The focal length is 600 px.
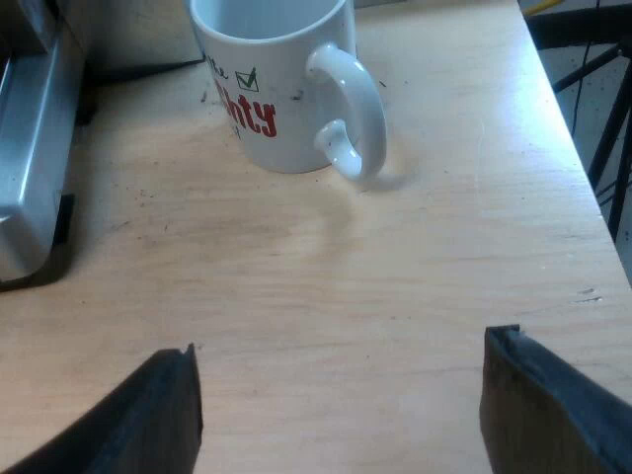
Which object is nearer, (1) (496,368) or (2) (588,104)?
(1) (496,368)

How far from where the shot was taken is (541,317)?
0.29m

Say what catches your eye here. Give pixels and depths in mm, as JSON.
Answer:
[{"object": "white mug", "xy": [276, 88], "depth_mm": 301}]

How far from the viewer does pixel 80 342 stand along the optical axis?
1.031 ft

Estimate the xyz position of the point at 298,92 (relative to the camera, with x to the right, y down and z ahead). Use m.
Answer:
(-0.013, -0.078, 0.305)

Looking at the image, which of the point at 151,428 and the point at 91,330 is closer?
the point at 151,428

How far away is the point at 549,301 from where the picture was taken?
0.973ft

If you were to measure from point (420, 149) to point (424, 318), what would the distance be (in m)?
0.11

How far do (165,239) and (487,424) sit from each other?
0.26 meters

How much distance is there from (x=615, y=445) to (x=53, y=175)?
0.33m

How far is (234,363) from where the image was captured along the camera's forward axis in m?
0.30

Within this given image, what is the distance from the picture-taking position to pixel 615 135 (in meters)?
0.97

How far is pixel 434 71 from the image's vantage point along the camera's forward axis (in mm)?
395

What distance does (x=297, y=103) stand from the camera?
0.31m

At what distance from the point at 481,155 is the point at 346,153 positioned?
3.19 inches

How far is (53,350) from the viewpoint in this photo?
313mm

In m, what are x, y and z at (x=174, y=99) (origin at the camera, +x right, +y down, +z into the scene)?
(-0.102, -0.101, 0.410)

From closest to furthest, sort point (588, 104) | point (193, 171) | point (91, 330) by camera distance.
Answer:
point (91, 330) → point (193, 171) → point (588, 104)
